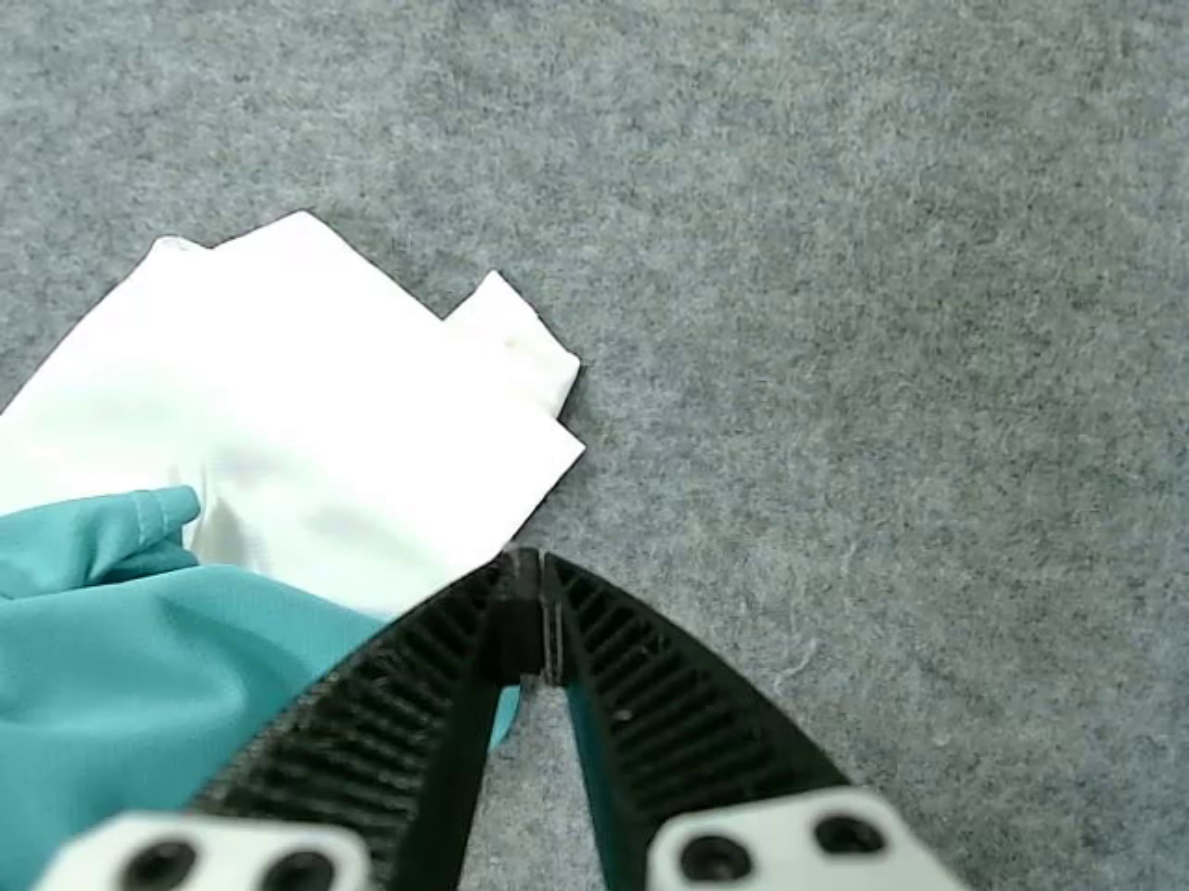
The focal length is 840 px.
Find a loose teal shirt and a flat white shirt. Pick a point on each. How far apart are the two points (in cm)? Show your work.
Loose teal shirt: pixel (168, 650), depth ~ 17.7 cm
Flat white shirt: pixel (316, 407), depth ~ 23.3 cm
Difference across the image ~ 5.5 cm
Depth difference = 23.3 - 17.7 = 5.6 cm
Total distance = sqrt(difference across the image**2 + depth difference**2) = sqrt(5.5**2 + 5.6**2) = 7.8 cm
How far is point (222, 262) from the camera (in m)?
0.231
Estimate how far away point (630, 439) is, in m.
0.246
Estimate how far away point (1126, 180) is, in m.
0.244
